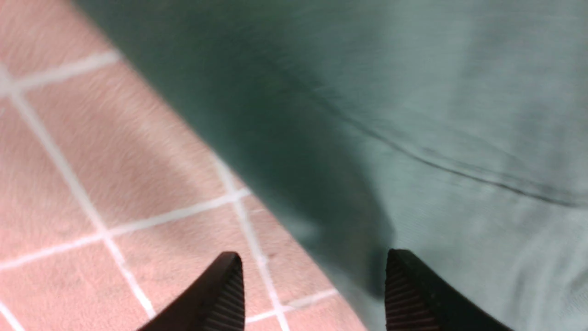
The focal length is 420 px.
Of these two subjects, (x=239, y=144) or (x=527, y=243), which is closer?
(x=239, y=144)

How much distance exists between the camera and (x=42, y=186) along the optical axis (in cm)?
10.9

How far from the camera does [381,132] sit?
12.6 cm

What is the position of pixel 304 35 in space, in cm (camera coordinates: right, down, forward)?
(0.1, -3.6, 10.9)

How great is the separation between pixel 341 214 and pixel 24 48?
0.310 ft

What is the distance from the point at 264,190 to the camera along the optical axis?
12.2 cm

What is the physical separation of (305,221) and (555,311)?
11.7 cm

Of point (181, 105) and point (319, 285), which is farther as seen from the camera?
point (319, 285)

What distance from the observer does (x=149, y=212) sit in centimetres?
11.7

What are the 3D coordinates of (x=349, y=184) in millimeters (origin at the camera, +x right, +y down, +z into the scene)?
(15, 3, 129)

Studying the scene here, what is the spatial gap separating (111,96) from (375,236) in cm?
8.9

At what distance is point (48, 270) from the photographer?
0.119 metres

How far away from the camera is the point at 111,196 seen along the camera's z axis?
11.3 centimetres

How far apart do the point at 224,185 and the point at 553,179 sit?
0.111m

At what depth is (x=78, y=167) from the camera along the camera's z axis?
4.27 inches

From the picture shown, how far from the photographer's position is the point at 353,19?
0.113 metres

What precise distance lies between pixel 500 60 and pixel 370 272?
0.078 meters

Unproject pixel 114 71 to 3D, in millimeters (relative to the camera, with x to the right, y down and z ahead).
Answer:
(-46, -25, 102)

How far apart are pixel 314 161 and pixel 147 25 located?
56mm

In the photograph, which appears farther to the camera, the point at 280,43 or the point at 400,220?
the point at 400,220

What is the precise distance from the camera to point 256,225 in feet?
0.412
